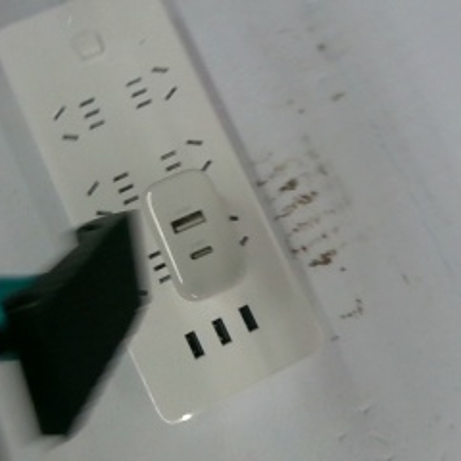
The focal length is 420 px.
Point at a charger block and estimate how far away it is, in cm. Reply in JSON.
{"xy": [193, 242], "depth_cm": 20.0}
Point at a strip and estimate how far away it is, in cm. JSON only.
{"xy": [154, 183], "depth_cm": 20.2}
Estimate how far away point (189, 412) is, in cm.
19.3
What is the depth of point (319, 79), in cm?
24.6
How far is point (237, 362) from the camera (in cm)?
19.6
